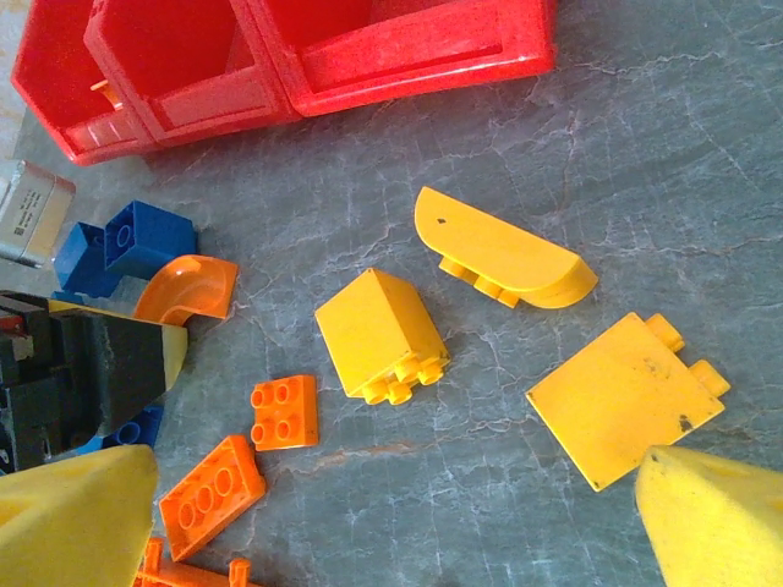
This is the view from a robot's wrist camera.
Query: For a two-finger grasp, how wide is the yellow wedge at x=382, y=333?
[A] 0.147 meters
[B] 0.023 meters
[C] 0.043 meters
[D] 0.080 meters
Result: C
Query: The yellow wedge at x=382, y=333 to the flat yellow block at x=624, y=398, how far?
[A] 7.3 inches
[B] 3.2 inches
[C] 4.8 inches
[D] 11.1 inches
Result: B
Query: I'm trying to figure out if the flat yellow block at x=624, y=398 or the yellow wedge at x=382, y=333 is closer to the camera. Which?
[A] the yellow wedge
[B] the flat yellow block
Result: B
